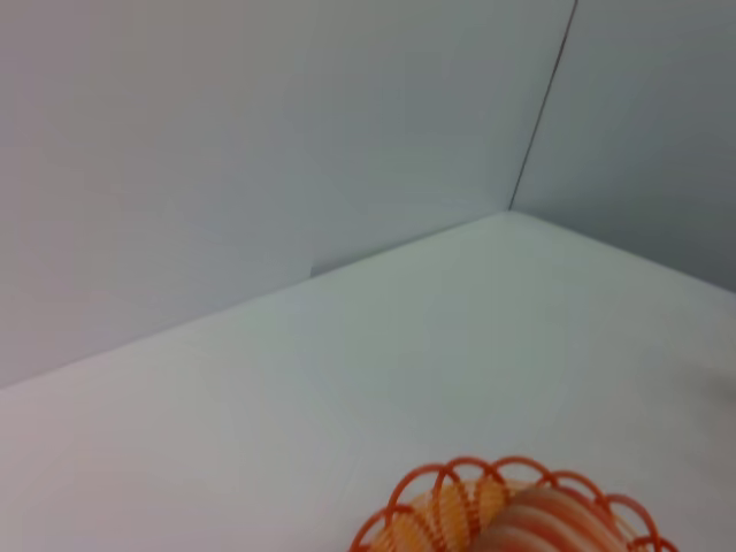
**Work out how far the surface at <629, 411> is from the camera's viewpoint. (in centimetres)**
49.7 centimetres from the camera.

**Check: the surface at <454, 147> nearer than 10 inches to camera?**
no

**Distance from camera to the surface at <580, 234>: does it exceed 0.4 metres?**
yes

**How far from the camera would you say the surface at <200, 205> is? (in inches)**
The depth is 18.0 inches.

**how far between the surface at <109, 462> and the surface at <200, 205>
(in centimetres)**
I'd say 17.3 centimetres.

